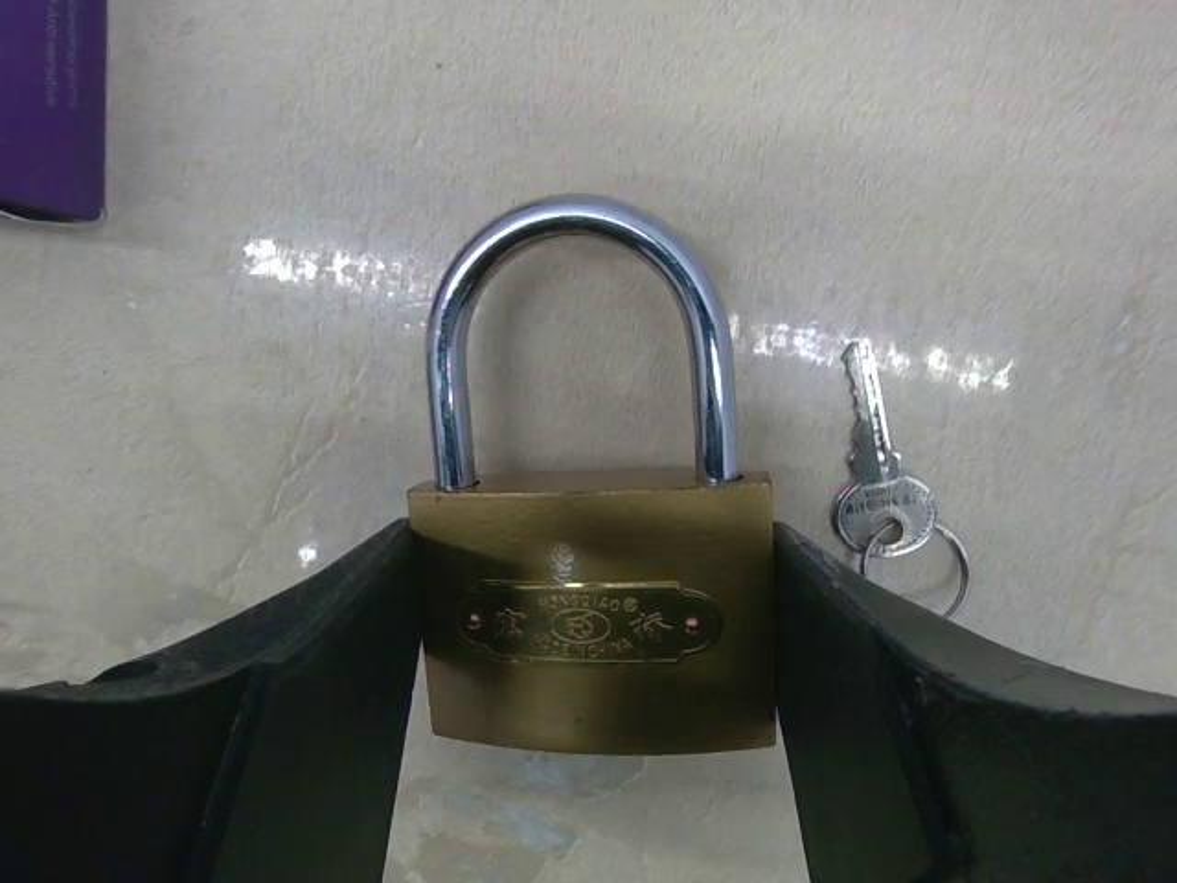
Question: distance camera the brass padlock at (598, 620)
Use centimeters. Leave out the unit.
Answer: 12.9

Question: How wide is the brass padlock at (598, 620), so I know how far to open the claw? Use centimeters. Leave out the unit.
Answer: 5.6

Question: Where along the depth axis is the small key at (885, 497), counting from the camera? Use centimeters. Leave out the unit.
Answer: 14.9

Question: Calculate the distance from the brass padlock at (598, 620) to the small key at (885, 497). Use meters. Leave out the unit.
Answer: 0.066

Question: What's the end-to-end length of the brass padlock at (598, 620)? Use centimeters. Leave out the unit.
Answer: 10.0

